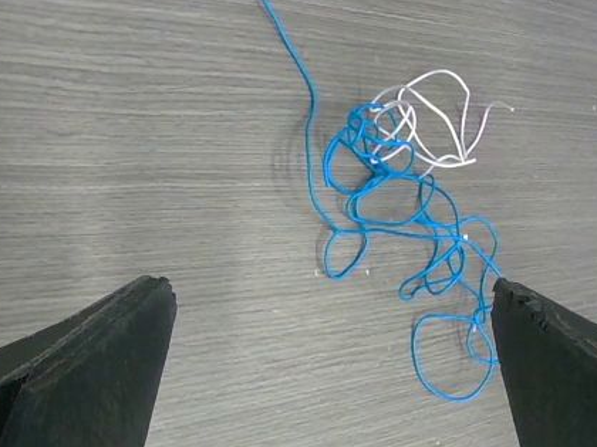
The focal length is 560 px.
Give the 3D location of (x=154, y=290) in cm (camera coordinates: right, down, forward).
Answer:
(-3.4, 1.6, 13.7)

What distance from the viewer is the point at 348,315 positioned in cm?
32.7

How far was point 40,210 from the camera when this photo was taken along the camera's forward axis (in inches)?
10.21

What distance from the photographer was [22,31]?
25.8 centimetres

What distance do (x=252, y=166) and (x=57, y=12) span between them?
4.55 inches

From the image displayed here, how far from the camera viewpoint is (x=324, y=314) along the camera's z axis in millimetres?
320

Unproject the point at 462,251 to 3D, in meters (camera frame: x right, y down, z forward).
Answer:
(0.108, 0.019, 0.360)

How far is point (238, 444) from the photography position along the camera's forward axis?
0.296 m

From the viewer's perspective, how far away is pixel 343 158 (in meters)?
0.327

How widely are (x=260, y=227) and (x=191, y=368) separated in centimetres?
8.1

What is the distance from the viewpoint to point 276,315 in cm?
30.7

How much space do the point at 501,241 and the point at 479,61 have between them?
4.95 inches

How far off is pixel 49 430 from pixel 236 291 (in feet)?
0.686

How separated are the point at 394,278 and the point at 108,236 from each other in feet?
0.546

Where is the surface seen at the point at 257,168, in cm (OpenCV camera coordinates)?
(-2.1, -3.0, 30.4)

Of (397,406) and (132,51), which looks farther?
(397,406)

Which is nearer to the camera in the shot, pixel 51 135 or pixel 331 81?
pixel 51 135

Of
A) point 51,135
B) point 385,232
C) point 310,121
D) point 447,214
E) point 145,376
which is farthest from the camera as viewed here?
point 447,214

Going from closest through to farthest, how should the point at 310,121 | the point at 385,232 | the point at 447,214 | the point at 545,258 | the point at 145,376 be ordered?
the point at 145,376 → the point at 310,121 → the point at 385,232 → the point at 447,214 → the point at 545,258

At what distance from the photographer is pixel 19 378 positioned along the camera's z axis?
8.4 cm

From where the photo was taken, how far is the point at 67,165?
26.4 cm

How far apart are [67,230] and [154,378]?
0.490ft

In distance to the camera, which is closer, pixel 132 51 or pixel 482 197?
pixel 132 51
